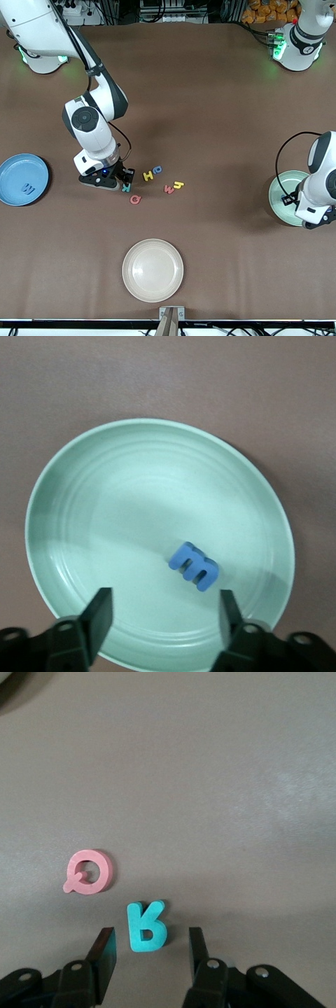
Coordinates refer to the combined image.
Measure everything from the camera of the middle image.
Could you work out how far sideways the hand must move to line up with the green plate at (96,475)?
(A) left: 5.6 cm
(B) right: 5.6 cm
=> (A) left: 5.6 cm
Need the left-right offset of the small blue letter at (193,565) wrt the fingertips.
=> right: 1.8 cm
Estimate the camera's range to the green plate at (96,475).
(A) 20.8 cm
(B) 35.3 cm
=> (A) 20.8 cm
